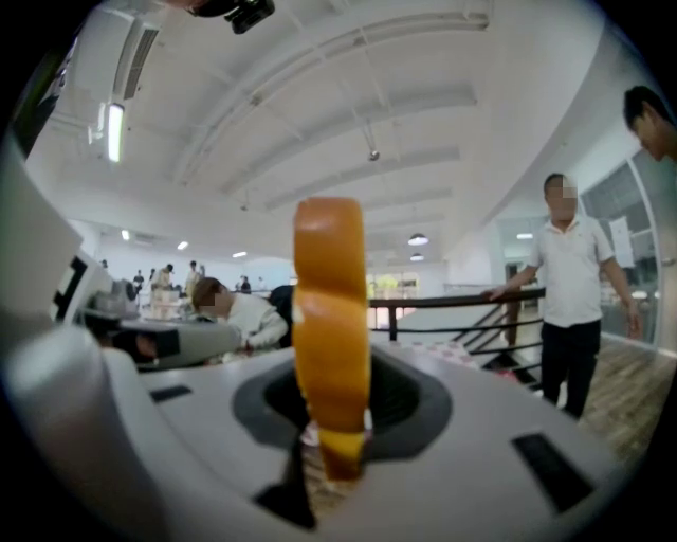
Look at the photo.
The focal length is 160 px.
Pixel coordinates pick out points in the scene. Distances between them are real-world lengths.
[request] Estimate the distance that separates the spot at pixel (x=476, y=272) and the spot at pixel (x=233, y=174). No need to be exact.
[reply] The direct distance between the spot at pixel (x=476, y=272) and the spot at pixel (x=233, y=174) works out to 6.0 m.
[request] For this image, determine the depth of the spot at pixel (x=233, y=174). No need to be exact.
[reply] From where the picture was taken, the spot at pixel (x=233, y=174) is about 2.9 m away.
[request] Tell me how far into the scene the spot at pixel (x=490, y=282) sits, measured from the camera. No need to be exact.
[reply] The distance from the camera to the spot at pixel (x=490, y=282) is 2.5 m.
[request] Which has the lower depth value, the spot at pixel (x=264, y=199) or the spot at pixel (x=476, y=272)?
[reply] From the camera's viewpoint, the closer of the spot at pixel (x=264, y=199) and the spot at pixel (x=476, y=272) is the spot at pixel (x=476, y=272).
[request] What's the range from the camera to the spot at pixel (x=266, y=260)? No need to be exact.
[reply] The camera's distance to the spot at pixel (x=266, y=260) comes out to 6.0 m.
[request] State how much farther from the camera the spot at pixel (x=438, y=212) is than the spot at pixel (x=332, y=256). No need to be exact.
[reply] With the spot at pixel (x=332, y=256) set to zero depth, the spot at pixel (x=438, y=212) sits at 4.4 m.
